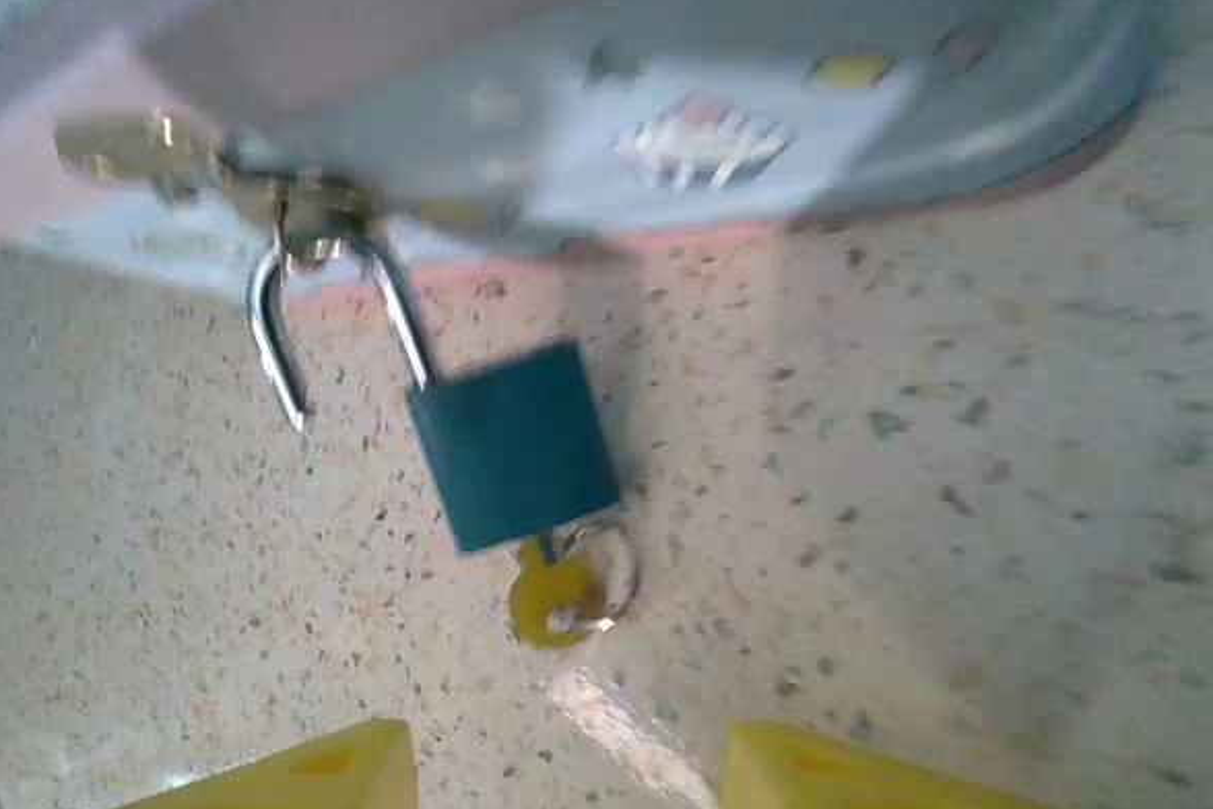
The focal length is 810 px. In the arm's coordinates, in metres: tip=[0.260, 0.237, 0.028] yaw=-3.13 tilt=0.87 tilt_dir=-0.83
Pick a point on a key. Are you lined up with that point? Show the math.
Key: at (553, 599)
Spot straight below the gripper: (671, 730)
Gap right in the picture ≈ -0.019 m
Gap up in the picture ≈ 0.017 m
Picture right, in the arm's axes = (cos(yaw), sin(yaw)) = (cos(-3.13), sin(-3.13)) = (-1.000, -0.012)
Picture up, in the arm's axes = (-sin(yaw), cos(yaw)) = (0.012, -1.000)
Move = gap right × picture right + gap up × picture up = -0.019 × (-1.000, -0.012) + 0.017 × (0.012, -1.000) = (0.019, -0.017) m
New position = tip + move = (0.260, 0.237) + (0.019, -0.017) = (0.279, 0.220) m
Length of the move = √(0.019² + (-0.017)²) = 0.025 m
Lined up (within 0.02 m)? 0.025 ≥ 0.02, so no
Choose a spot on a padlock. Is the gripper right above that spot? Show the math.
Padlock: at (510, 446)
Spot straight below the gripper: (671, 730)
Gap right in the picture ≈ -0.013 m
Gap up in the picture ≈ 0.038 m
Picture right, in the arm's axes = (cos(yaw), sin(yaw)) = (cos(-3.13), sin(-3.13)) = (-1.000, -0.012)
Picture up, in the arm's axes = (-sin(yaw), cos(yaw)) = (0.012, -1.000)
Move = gap right × picture right + gap up × picture up = -0.013 × (-1.000, -0.012) + 0.038 × (0.012, -1.000) = (0.013, -0.038) m
New position = tip + move = (0.260, 0.237) + (0.013, -0.038) = (0.273, 0.199) m
Length of the move = √(0.013² + (-0.038)²) = 0.040 m
Lined up (within 0.02 m)? 0.040 ≥ 0.02, so no
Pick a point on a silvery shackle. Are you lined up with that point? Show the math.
Silvery shackle: at (337, 300)
Spot straight below the gripper: (671, 730)
Gap right in the picture ≈ -0.078 m
Gap up in the picture ≈ 0.079 m
Picture right, in the arm's axes = (cos(yaw), sin(yaw)) = (cos(-3.13), sin(-3.13)) = (-1.000, -0.012)
Picture up, in the arm's axes = (-sin(yaw), cos(yaw)) = (0.012, -1.000)
Move = gap right × picture right + gap up × picture up = -0.078 × (-1.000, -0.012) + 0.079 × (0.012, -1.000) = (0.079, -0.078) m
New position = tip + move = (0.260, 0.237) + (0.079, -0.078) = (0.339, 0.159) m
Length of the move = √(0.079² + (-0.078)²) = 0.111 m
Lined up (within 0.02 m)? 0.111 ≥ 0.02, so no
